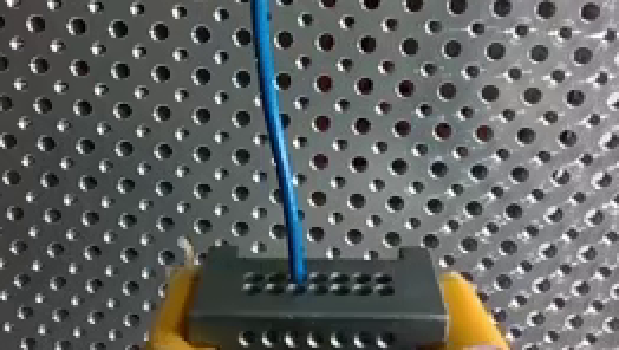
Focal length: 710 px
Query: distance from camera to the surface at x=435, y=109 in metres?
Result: 0.349
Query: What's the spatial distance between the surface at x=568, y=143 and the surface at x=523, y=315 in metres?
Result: 0.097
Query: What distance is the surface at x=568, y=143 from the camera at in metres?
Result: 0.353
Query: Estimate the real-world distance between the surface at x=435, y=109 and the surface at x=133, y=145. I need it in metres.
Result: 0.154
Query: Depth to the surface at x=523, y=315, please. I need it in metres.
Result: 0.382
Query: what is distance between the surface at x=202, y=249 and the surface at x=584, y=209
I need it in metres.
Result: 0.199
